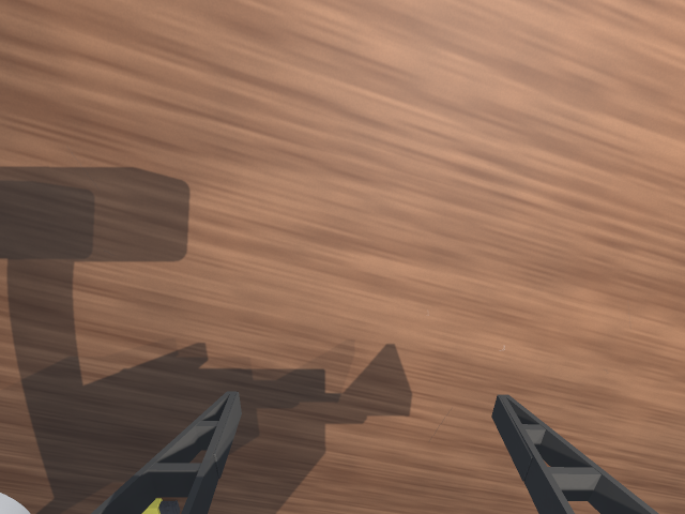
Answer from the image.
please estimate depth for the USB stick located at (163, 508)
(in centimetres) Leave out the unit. 24.3
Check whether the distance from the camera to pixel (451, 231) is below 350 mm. Yes.
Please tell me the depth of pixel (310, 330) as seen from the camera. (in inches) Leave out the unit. 7.6
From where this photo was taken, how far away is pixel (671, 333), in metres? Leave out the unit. 0.202
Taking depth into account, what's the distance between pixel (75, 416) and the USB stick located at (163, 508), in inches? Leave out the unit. 3.7
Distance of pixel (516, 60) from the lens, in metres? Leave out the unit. 0.141
